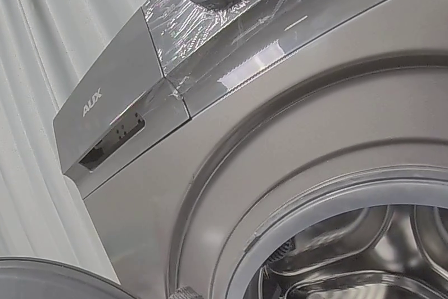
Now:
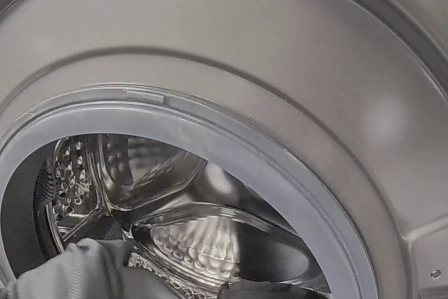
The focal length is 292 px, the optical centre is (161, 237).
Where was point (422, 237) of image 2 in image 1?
out of view
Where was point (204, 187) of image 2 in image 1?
[375, 256]
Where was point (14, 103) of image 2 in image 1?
[319, 168]
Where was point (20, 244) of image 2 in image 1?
out of view
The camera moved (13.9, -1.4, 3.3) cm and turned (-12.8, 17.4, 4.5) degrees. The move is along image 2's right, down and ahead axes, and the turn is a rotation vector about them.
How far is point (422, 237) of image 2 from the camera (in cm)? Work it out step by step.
Same point in image 1: out of view, so can't triangulate
Depth ~ 10.4 cm
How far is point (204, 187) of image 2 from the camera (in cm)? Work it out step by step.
Same point in image 1: (375, 256)
Lens distortion: too large to triangulate
Depth ~ 45.9 cm
